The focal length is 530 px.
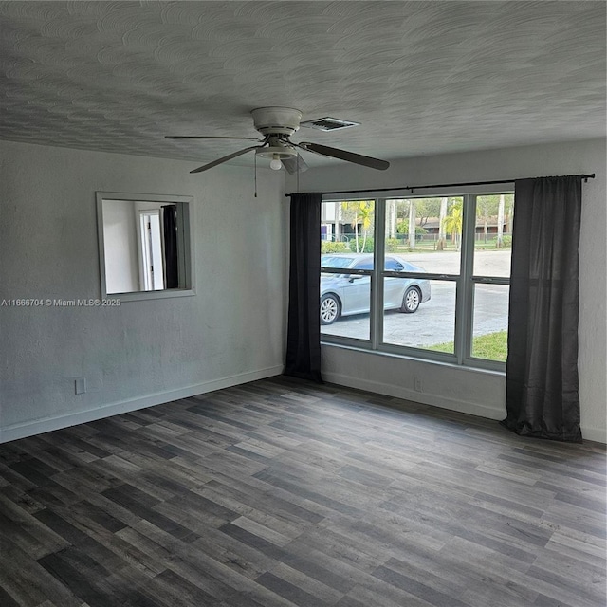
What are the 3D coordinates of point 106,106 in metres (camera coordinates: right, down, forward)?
(-1.12, -1.12, 3.02)

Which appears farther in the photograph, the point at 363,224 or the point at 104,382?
the point at 363,224

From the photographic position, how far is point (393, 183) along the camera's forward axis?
521cm

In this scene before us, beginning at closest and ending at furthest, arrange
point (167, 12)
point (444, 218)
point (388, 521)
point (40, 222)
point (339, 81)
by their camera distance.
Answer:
1. point (167, 12)
2. point (339, 81)
3. point (388, 521)
4. point (40, 222)
5. point (444, 218)

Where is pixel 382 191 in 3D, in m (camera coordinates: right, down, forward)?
(0.79, -1.13, 5.30)

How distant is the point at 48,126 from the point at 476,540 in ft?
12.1

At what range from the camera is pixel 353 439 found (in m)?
4.28

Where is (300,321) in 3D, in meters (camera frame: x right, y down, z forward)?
(-0.04, 0.21, 6.02)

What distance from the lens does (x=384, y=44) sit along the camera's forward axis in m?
2.04

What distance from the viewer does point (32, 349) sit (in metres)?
4.30

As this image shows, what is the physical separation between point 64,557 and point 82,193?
291 cm

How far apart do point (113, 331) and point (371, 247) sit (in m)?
2.71

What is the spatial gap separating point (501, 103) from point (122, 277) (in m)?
5.71

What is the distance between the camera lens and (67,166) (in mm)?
4387

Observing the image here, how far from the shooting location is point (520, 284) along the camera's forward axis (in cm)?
443

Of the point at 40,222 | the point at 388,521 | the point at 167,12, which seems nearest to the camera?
the point at 167,12

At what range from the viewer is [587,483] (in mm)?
3514

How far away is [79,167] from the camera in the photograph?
4.45 m

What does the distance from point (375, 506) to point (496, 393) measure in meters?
2.00

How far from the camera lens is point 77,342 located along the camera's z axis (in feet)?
14.9

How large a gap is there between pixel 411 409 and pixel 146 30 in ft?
13.1

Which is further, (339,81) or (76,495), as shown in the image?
(76,495)

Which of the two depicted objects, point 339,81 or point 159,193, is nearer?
point 339,81
